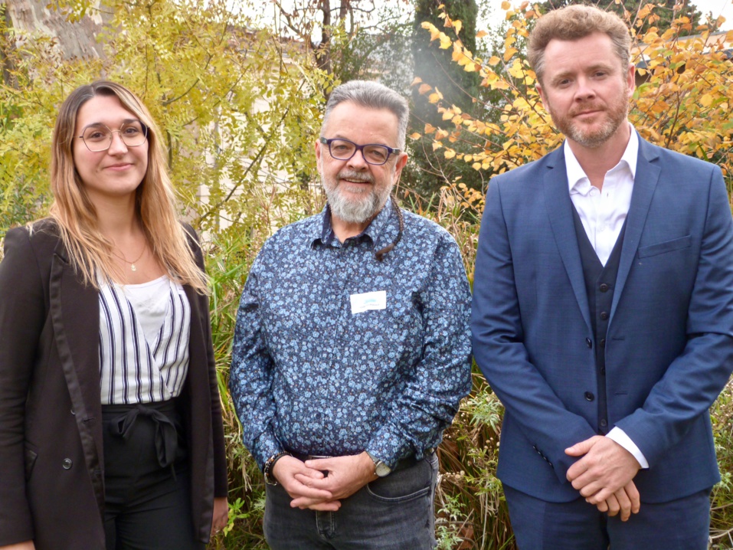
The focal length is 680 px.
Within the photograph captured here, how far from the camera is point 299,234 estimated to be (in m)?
2.63

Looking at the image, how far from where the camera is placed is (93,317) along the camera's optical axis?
7.27 ft

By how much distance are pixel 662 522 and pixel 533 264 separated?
3.00 feet

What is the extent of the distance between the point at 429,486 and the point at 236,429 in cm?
146

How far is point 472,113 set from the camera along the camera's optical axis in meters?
12.0

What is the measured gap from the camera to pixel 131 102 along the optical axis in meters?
2.43

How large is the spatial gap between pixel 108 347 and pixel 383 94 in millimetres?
1306

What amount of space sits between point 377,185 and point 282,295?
531 millimetres

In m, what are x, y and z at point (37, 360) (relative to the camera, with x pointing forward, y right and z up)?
(2.22, -1.07, -0.28)

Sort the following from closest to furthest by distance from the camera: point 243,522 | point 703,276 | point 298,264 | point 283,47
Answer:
point 703,276
point 298,264
point 243,522
point 283,47

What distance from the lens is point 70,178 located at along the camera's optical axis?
233 cm

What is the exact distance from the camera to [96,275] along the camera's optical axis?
229cm

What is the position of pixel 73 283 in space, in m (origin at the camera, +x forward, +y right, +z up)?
(2.22, -0.95, -0.03)

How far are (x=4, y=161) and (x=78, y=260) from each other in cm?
268

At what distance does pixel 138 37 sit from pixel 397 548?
3479mm

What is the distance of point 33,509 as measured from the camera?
2188 millimetres

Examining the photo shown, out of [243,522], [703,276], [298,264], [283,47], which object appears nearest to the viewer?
[703,276]

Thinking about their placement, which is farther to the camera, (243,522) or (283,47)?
(283,47)

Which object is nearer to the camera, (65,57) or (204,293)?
(204,293)

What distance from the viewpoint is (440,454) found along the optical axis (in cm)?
361

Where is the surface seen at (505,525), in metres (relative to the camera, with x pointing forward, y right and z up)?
(3.39, 0.69, -1.24)

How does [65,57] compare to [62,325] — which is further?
[65,57]

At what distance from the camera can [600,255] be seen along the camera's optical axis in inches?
88.7
